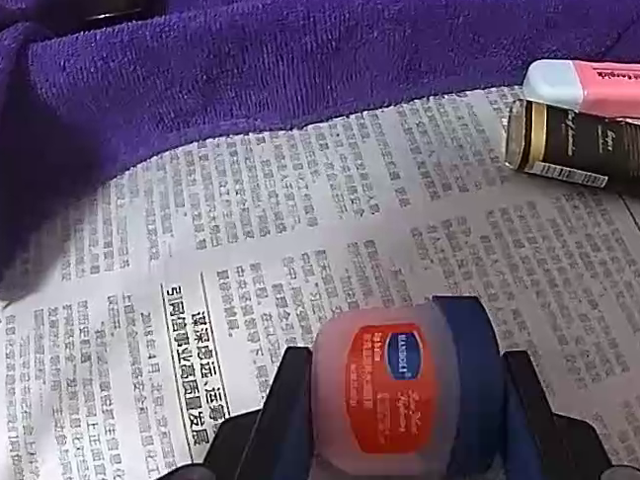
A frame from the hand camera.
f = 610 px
Q: open gripper how much for the small jar at 406,384, in cm? Tell me briefly.
A: The physical width of the small jar at 406,384 comes out to 3.5 cm.
